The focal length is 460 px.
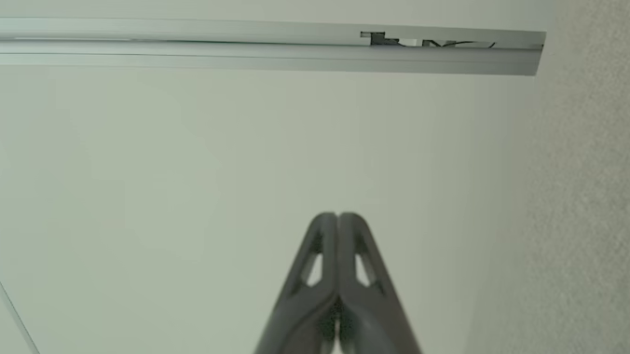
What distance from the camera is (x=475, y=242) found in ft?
2.782

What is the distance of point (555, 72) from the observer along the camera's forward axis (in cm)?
33.1

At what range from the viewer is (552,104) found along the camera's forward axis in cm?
33.2

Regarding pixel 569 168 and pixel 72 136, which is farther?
pixel 72 136

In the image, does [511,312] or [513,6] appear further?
[513,6]

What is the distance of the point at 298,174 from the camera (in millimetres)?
796

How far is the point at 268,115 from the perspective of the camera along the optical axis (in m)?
0.740

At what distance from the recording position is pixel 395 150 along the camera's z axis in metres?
0.755

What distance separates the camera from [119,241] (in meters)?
0.910

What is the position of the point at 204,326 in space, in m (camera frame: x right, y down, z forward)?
(-0.247, 0.334, 1.031)

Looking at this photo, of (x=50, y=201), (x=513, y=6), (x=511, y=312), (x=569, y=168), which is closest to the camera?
(x=569, y=168)

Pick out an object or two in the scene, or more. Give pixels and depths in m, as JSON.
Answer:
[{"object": "rail", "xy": [121, 42], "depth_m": 0.701}]

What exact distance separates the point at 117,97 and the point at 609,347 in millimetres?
725

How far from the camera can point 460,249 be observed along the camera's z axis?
2.826 ft

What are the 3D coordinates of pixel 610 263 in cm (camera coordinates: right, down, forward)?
(15.7, 4.5, 23.1)

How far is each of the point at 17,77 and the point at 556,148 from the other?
30.26 inches

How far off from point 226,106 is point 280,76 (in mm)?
101

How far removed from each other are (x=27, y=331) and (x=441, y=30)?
1.106 m
